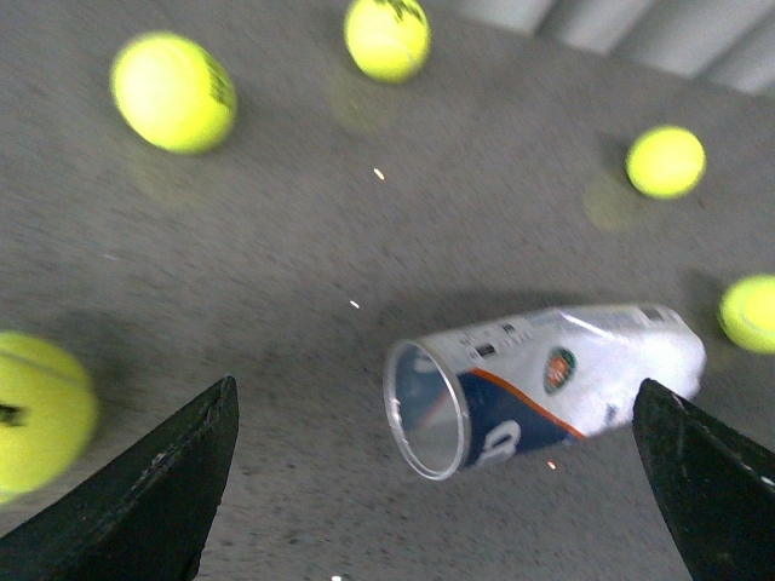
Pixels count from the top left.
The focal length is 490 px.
Ignore everything else; how wide is the can at (480,393)? Answer in a sentence.
Answer:
The breadth of the can at (480,393) is about 73mm.
How long is the can at (480,393) from one end to the other? Answer in a sentence.
Answer:
Judging from the image, the can at (480,393) is about 215mm long.
So how far away from us is the can at (480,393) in this picture? Answer in a sentence.
Answer:
The can at (480,393) has a depth from the camera of 237mm.
